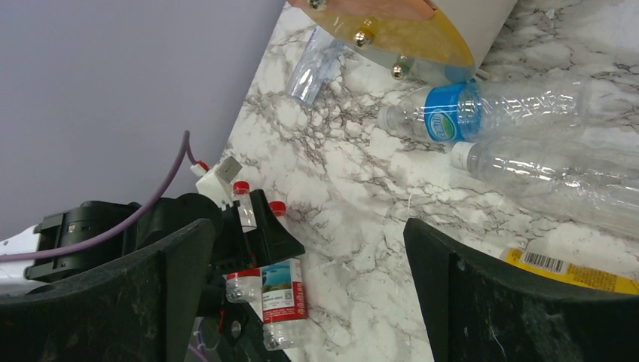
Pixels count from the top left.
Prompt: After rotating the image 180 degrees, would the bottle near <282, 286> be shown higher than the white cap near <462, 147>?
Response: Yes

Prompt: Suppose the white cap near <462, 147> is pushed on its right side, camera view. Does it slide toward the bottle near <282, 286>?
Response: Yes

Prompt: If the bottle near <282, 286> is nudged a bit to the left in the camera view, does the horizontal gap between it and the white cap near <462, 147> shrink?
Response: No

